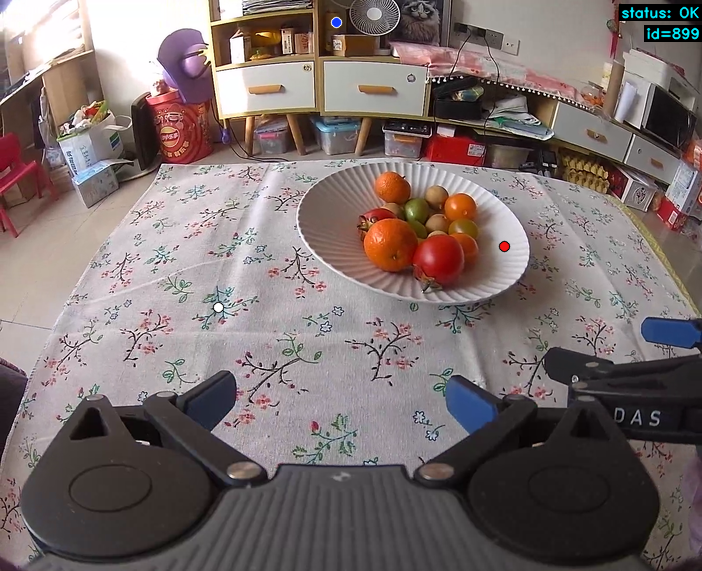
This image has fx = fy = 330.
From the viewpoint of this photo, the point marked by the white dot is two hundred sixty-three millimetres away.
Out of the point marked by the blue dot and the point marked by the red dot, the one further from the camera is the point marked by the blue dot.
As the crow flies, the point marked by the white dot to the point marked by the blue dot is one thousand two hundred fourteen millimetres.
